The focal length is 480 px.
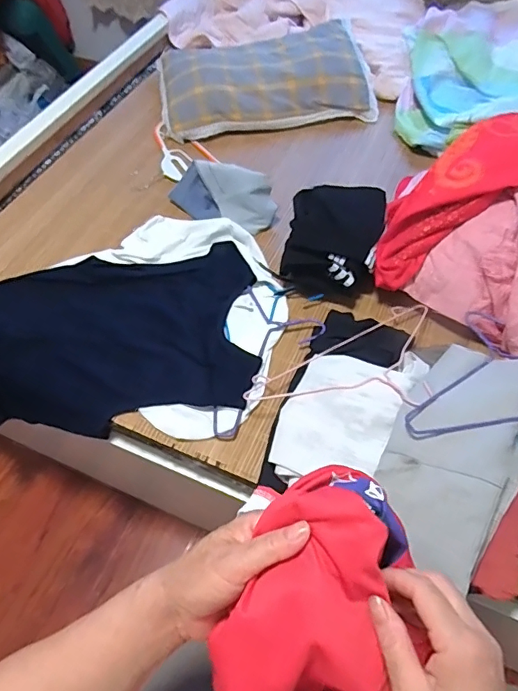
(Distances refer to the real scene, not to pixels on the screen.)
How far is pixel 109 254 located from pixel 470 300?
0.678 meters

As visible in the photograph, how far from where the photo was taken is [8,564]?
1037 millimetres

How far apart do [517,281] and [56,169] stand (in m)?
0.992

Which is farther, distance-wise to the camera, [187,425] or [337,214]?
[337,214]

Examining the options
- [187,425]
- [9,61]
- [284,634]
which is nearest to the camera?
[284,634]

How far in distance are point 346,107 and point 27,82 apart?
1411mm

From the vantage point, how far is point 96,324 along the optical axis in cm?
89.6

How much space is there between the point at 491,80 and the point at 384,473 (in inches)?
42.52

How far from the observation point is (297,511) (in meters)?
0.336

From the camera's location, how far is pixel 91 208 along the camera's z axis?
41.34 inches

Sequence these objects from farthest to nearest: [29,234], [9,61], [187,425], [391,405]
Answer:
1. [9,61]
2. [29,234]
3. [187,425]
4. [391,405]

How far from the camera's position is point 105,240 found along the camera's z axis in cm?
100.8

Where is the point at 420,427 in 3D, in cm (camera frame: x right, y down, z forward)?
(21.6, 11.0, 64.6)

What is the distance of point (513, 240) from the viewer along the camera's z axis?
2.645 feet

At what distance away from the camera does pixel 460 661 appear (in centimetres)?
28.2

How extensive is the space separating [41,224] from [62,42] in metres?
1.347

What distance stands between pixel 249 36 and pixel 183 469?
124.4cm

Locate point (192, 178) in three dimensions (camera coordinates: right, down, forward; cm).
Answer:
(-13.8, -34.8, 100.8)

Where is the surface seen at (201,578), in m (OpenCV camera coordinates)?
(-0.040, 0.160, 0.331)

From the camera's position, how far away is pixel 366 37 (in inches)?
50.86

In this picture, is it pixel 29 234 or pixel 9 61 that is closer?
pixel 29 234

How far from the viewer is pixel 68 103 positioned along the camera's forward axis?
116.4 cm

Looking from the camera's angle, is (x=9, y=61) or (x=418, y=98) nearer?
(x=418, y=98)
